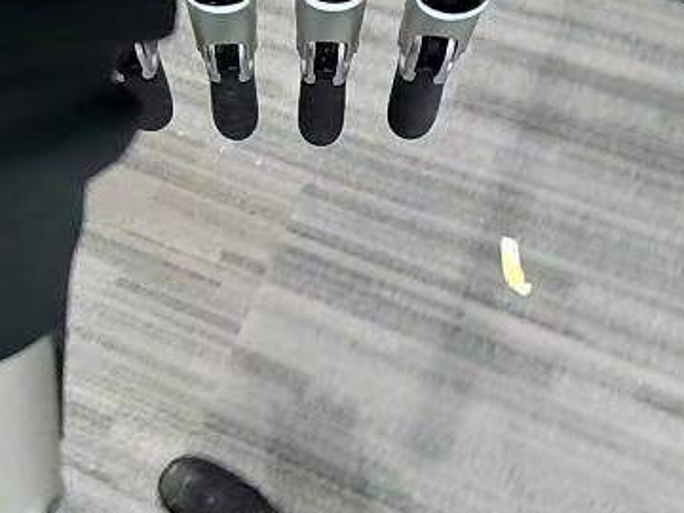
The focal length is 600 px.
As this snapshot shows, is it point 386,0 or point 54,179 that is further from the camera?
point 386,0

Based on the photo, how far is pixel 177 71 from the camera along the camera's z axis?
687mm

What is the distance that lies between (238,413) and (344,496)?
0.131m

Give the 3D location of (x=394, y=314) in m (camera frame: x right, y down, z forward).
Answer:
(0.053, 0.060, 0.635)

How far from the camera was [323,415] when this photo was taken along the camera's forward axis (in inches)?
23.80

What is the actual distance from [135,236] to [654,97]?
1.978 ft

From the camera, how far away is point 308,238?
0.649 metres

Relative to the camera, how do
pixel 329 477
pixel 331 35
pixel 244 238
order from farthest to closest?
pixel 244 238 > pixel 329 477 > pixel 331 35

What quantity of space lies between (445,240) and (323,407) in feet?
0.723

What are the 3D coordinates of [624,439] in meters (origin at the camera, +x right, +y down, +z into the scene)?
(0.275, 0.180, 0.622)

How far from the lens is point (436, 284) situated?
25.42 inches

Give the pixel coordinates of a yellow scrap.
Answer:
[515, 268]

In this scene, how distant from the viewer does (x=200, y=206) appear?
64.9 cm

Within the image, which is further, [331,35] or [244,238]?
[244,238]

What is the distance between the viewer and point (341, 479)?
1.938 ft

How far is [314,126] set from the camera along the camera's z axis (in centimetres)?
21.2

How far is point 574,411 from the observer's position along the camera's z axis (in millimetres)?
625

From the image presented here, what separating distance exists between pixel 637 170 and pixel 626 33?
0.169 m
